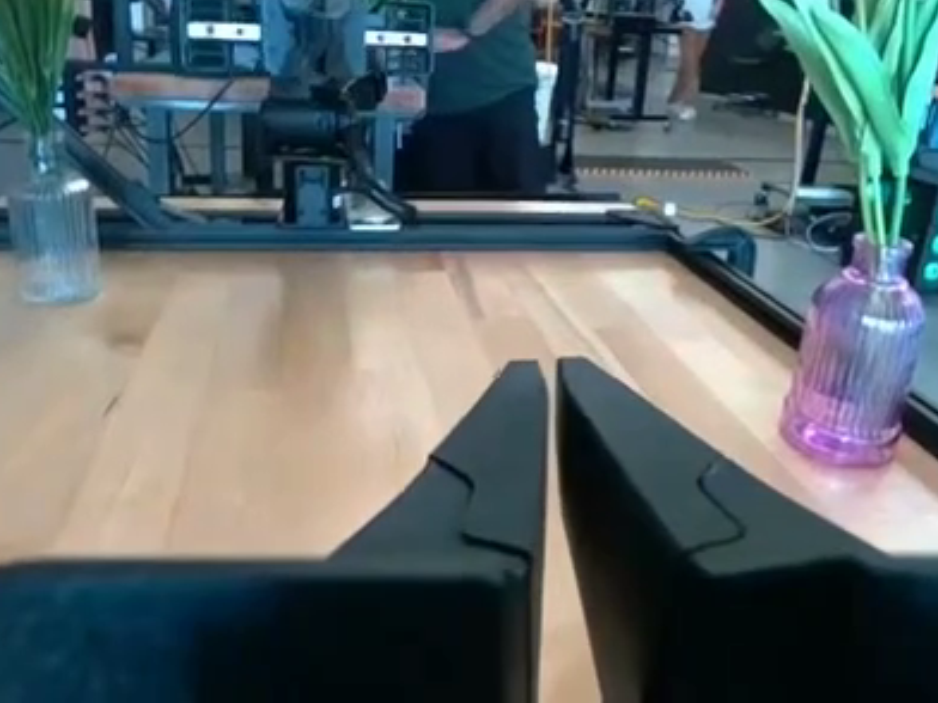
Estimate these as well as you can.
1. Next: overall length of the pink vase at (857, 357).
12.6 centimetres
